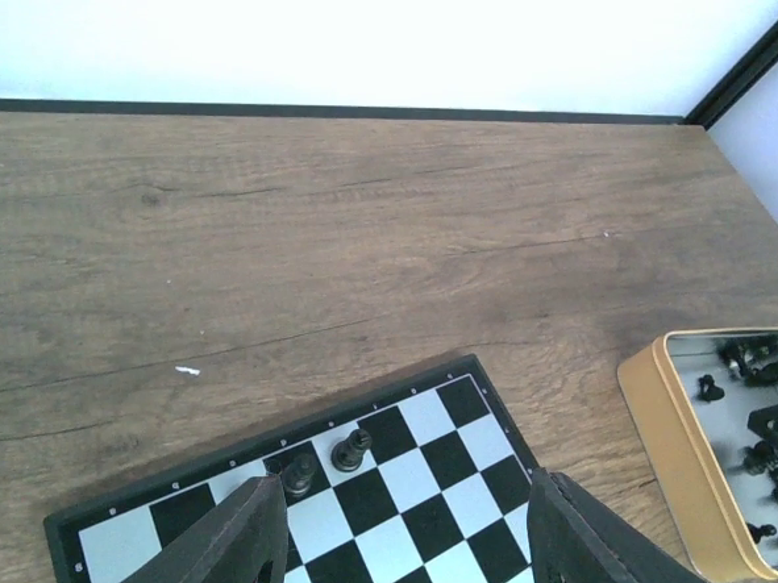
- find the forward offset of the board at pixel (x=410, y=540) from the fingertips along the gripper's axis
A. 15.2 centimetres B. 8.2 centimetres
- A.
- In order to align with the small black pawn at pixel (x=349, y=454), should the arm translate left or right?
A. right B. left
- B.
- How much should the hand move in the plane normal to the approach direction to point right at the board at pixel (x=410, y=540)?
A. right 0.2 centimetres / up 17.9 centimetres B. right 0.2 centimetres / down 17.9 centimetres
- B.
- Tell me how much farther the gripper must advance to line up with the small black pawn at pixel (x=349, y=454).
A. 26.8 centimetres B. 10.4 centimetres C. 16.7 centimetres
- C.
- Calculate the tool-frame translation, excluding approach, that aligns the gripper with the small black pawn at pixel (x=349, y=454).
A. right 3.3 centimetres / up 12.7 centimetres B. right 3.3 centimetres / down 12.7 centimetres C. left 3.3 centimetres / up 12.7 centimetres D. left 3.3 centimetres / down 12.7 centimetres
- D.
